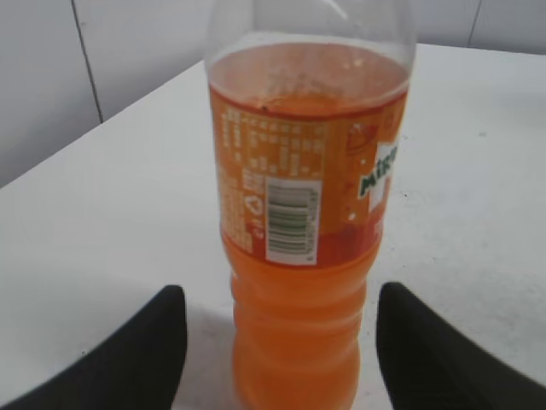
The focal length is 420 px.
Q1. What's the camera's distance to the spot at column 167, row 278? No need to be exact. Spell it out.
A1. twenty-seven centimetres

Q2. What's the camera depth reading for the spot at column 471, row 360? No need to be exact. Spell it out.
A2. eight centimetres

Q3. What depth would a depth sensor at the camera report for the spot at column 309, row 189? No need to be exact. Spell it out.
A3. eleven centimetres

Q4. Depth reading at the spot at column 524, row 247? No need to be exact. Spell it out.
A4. twenty-nine centimetres

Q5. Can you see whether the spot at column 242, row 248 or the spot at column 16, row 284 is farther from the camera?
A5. the spot at column 16, row 284

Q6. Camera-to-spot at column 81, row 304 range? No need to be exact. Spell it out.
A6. twenty-five centimetres

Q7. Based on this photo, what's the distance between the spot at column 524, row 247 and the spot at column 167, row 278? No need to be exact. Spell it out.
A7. twenty-four centimetres

